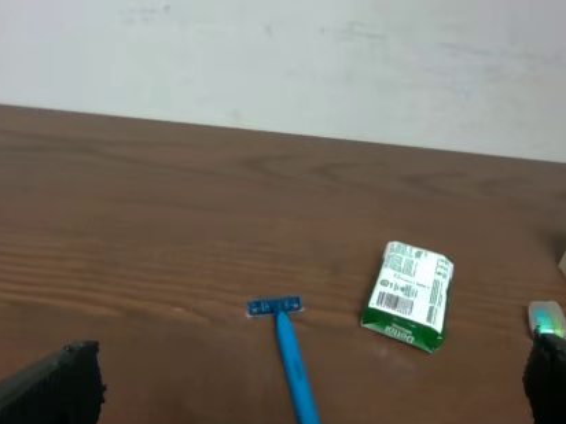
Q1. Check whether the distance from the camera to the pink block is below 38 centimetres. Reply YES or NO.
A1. I don't see any pink block in this image.

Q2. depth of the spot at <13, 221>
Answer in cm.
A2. 40.5 centimetres.

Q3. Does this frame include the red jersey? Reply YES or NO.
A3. NO

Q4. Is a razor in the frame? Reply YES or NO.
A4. YES

